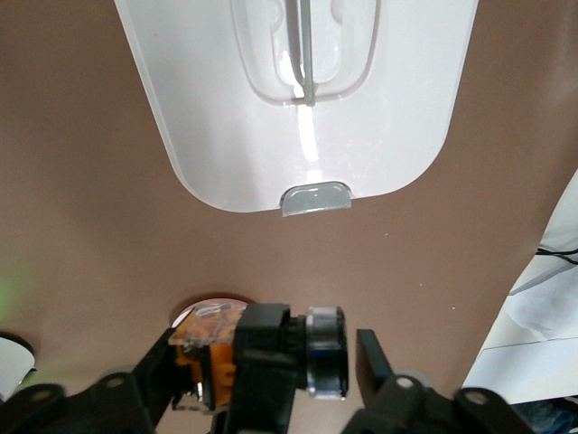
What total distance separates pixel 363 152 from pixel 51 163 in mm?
382

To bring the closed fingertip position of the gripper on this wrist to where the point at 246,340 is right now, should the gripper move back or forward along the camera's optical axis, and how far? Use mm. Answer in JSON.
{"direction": "back", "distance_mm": 34}

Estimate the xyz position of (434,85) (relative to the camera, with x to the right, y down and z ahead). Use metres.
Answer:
(0.110, -0.104, 0.268)

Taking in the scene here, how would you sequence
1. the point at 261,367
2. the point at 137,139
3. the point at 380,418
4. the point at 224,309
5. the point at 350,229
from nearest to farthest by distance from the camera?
the point at 380,418
the point at 261,367
the point at 224,309
the point at 137,139
the point at 350,229

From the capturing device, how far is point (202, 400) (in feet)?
0.441

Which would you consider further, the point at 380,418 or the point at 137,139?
the point at 137,139

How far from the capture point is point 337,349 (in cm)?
12.8

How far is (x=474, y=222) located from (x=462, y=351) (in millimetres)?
444

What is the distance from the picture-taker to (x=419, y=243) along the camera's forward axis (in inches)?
23.60

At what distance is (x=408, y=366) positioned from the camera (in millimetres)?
880

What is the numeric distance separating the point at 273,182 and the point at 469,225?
42.3cm

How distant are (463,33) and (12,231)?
585 mm

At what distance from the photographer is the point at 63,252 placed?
0.519 m

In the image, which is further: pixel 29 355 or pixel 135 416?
pixel 29 355

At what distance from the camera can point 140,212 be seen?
1.612ft

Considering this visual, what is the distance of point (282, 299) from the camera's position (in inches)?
25.52

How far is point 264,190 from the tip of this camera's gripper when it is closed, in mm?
173

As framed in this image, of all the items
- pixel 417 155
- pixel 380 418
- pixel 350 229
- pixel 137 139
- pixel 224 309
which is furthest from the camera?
pixel 350 229

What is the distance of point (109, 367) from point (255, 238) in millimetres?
459

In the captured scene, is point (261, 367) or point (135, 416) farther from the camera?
point (261, 367)

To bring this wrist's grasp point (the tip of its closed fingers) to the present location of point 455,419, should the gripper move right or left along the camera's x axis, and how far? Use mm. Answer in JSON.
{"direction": "right", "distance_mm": 58}

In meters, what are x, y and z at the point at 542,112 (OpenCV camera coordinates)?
(0.336, -0.145, 0.466)

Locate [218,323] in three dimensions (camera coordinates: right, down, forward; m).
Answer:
(-0.031, 0.043, 0.146)

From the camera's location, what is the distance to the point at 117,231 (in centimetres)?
50.7

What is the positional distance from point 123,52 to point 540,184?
2.001ft

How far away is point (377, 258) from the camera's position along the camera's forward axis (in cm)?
61.0

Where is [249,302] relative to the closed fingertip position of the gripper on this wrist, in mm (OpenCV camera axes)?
(-67, 87, 478)
